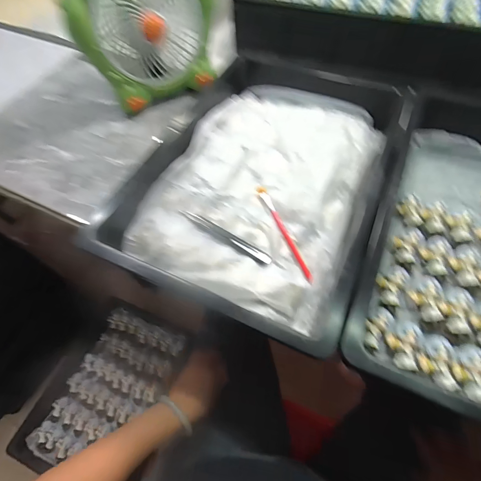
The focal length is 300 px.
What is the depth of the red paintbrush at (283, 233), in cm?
41.2
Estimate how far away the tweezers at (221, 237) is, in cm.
42.0
